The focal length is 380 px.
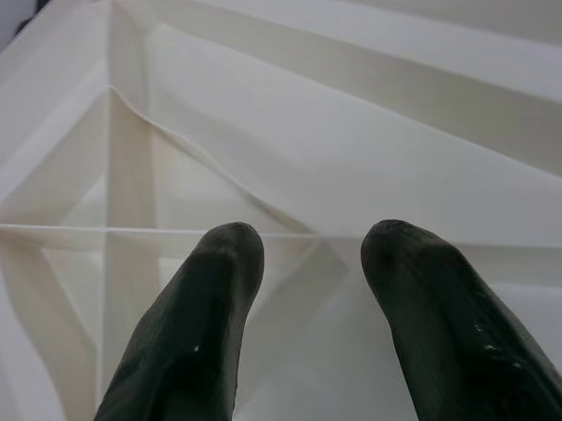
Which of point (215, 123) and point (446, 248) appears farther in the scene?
point (215, 123)

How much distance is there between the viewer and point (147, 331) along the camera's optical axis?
62mm

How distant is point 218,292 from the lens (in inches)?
2.63

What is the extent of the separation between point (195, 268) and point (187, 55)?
22.1cm

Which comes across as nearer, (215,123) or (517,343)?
(517,343)

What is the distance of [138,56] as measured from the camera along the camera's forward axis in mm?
265

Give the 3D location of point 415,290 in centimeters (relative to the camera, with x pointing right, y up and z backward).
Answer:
(2.6, -1.5, -7.1)

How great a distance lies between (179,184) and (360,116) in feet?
0.32

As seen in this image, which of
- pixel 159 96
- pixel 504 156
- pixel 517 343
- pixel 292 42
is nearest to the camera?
pixel 517 343

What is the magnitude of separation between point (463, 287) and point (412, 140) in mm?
100

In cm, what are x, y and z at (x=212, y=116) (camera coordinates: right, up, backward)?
(-3.9, 5.4, -21.5)

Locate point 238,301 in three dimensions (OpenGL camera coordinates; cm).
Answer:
(-0.8, -1.7, -7.2)

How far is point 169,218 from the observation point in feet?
0.60

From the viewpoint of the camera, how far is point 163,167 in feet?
0.68

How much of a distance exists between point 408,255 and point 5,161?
27.0cm

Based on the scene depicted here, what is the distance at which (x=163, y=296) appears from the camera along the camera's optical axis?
6.7cm

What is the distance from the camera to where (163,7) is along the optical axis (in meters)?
0.26

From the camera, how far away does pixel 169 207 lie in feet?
0.62

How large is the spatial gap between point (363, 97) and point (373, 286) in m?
0.10

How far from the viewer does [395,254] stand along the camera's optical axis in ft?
0.27

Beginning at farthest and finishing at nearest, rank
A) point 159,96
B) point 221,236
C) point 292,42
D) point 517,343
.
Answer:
point 159,96 > point 292,42 > point 221,236 > point 517,343

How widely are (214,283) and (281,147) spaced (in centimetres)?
12.6

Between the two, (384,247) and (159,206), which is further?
(159,206)
